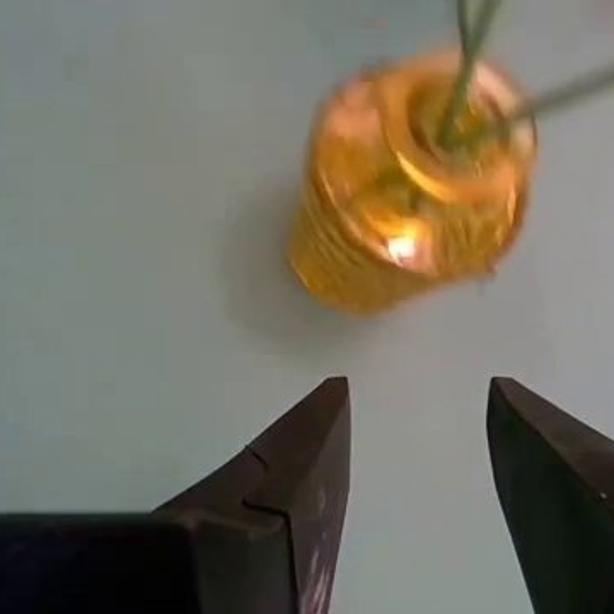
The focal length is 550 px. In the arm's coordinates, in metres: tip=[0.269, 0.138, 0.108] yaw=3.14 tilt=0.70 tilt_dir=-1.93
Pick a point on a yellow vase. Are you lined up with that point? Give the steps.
Yellow vase: at (413, 207)
Going straight down, the gripper lands at: (316, 438)
Gap right in the image ≈ 0.008 m
Gap up in the image ≈ 0.056 m
Image right, in the arm's axes = (cos(yaw), sin(yaw)) = (cos(3.14), sin(3.14)) = (-1.000, 0.002)
Image up, in the arm's axes = (-sin(yaw), cos(yaw)) = (-0.002, -1.000)
Move = gap right × image right + gap up × image up = 0.008 × (-1.000, 0.002) + 0.056 × (-0.002, -1.000) = (-0.008, -0.056) m
Goal = tip + move = (0.269, 0.138) + (-0.008, -0.056) = (0.261, 0.082) m
Distance to move = √((-0.008)² + (-0.056)²) = 0.057 m
Lined up (within 0.02 m)? 0.057 ≥ 0.02, so no
